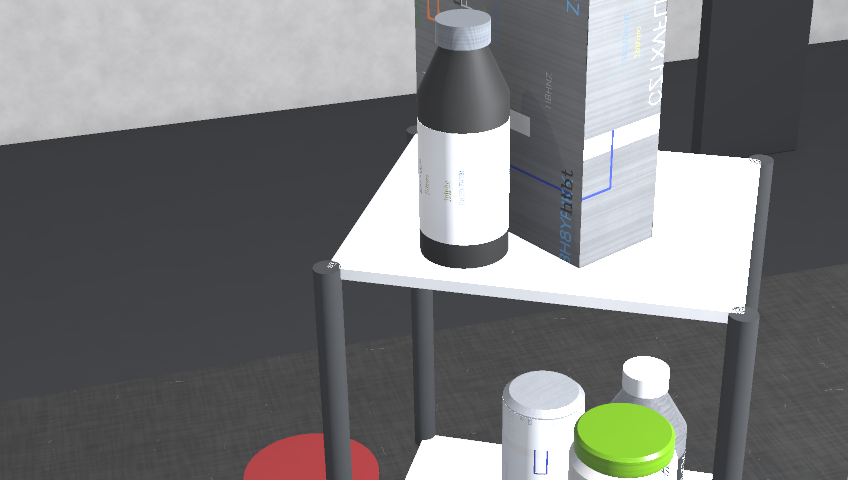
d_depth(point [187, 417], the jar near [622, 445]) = 28.6 cm
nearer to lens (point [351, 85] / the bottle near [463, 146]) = the bottle near [463, 146]
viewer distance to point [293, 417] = 110.7 cm
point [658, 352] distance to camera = 118.2 cm
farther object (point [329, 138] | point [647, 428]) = point [329, 138]
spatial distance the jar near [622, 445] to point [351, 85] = 286.4 cm
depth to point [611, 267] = 77.4 cm
